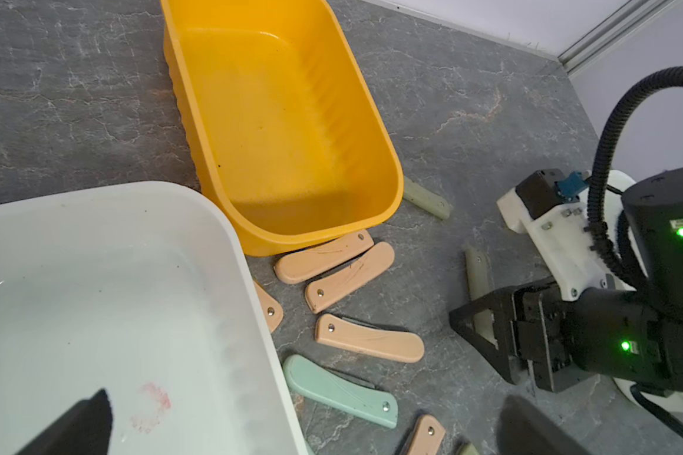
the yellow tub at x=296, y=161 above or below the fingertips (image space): Above
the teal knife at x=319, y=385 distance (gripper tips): 0.211 m
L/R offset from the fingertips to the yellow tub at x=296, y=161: Right by 0.005 m
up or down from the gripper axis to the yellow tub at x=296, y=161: Down
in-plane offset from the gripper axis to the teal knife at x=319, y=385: Right by 0.021 m and down by 0.158 m
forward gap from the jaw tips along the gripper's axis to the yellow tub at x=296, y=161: 0.283 m
